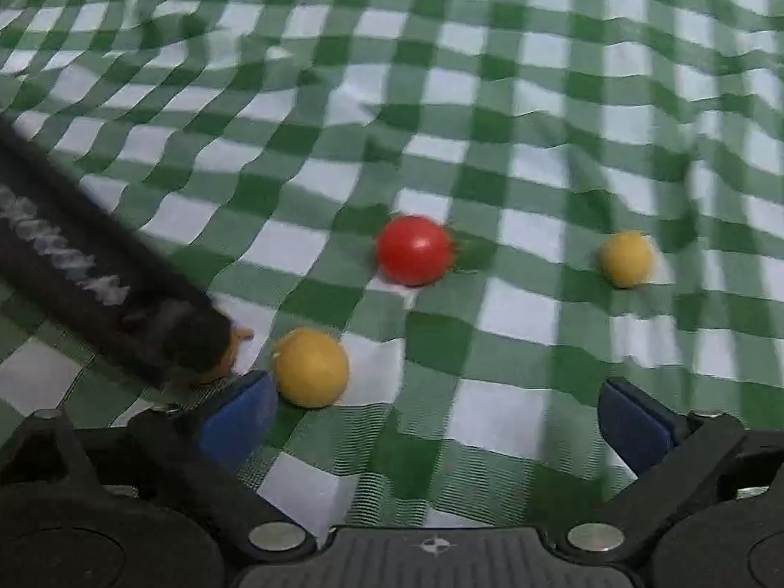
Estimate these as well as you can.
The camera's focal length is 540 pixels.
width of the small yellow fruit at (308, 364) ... 2.5 centimeters
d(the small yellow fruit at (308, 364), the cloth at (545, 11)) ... 33.0 centimeters
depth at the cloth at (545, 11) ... 38.1 centimeters
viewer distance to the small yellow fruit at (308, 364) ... 16.9 centimeters
